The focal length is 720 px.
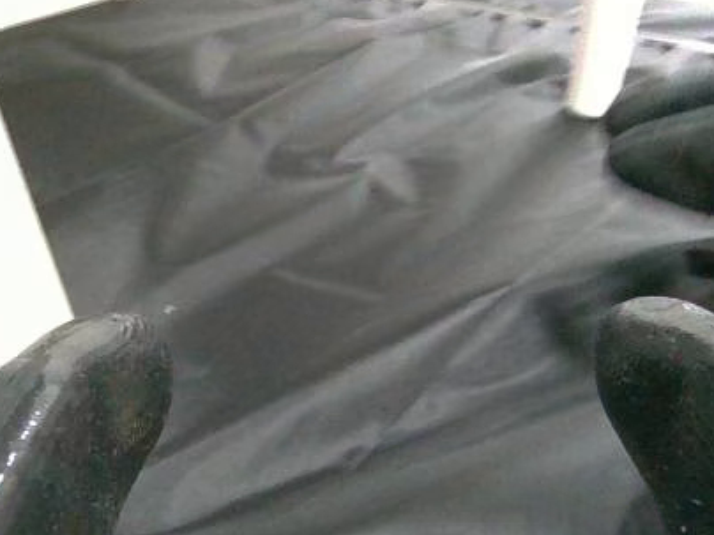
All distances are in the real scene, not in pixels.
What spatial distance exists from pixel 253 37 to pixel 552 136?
0.276 meters

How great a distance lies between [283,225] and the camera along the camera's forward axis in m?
0.319

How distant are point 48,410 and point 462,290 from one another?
217 millimetres

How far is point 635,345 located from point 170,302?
0.687ft

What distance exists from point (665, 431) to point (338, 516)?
0.119 meters

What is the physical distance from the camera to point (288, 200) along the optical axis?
0.337 meters

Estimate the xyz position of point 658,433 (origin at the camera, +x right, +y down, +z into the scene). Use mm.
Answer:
(36, 20, 88)

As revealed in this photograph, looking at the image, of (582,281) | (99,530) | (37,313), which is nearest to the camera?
(99,530)

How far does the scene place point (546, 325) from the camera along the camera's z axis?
25.4cm

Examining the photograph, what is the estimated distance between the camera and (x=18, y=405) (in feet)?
0.218

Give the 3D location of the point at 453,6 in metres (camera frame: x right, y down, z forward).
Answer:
(0.077, -0.211, 0.593)

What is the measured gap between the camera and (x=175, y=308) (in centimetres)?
27.0

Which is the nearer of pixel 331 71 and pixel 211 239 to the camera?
pixel 211 239

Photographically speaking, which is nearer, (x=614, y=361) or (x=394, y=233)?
(x=614, y=361)

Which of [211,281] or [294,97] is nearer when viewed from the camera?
[211,281]

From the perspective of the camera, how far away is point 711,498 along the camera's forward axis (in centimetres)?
7.8

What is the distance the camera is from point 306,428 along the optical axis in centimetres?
21.6

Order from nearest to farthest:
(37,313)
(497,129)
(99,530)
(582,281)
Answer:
(99,530) → (37,313) → (582,281) → (497,129)

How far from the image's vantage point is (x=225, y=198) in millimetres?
340

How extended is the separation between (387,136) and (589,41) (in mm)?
116

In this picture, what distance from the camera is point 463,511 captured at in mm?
190

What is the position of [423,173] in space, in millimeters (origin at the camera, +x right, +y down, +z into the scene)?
(32, -45, 353)

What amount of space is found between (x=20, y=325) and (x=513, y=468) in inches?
5.33
